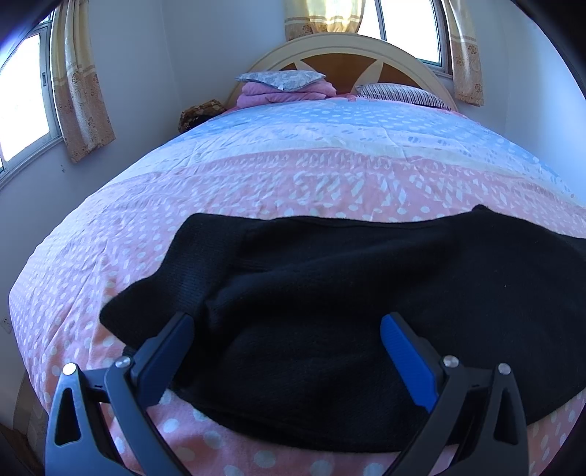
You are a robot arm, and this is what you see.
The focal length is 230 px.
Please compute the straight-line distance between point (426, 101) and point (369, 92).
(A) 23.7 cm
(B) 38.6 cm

(B) 38.6 cm

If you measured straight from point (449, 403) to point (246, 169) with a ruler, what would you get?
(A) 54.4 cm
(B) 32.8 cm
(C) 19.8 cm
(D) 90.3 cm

(B) 32.8 cm

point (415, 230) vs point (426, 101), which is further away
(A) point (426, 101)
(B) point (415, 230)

(A) point (426, 101)

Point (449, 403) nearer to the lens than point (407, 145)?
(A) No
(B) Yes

(B) Yes

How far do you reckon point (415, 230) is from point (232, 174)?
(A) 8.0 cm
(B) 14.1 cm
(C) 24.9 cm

(C) 24.9 cm

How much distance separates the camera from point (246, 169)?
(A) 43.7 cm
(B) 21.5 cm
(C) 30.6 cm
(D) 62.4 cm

(C) 30.6 cm

